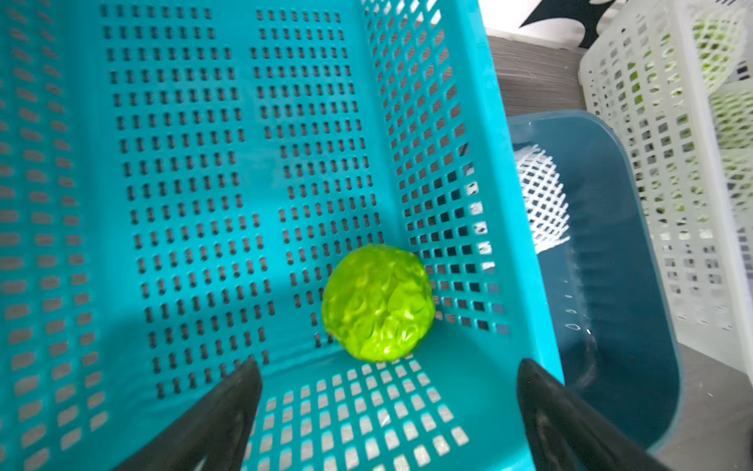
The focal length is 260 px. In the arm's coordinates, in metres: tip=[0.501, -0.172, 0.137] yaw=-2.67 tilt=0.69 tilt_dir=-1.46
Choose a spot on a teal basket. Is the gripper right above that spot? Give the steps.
Teal basket: at (491, 135)
Going straight down, the gripper lands at: (357, 342)
Gap right in the image ≈ 0.057 m
Gap up in the image ≈ 0.097 m
Image right, in the arm's axes = (cos(yaw), sin(yaw)) = (cos(-2.67), sin(-2.67)) = (-0.891, -0.454)
Image up, in the arm's axes = (-sin(yaw), cos(yaw)) = (0.454, -0.891)
Move = gap right * image right + gap up * image up = 0.057 * (-0.891, -0.454) + 0.097 * (0.454, -0.891) = (-0.007, -0.112) m
Goal = tip + move = (0.501, -0.172) + (-0.007, -0.112) = (0.494, -0.284) m
Distance to move = sqrt((-0.007)^2 + (-0.112)^2) = 0.112 m
Lined up (within 0.02 m)? 0.112 >= 0.02, so no
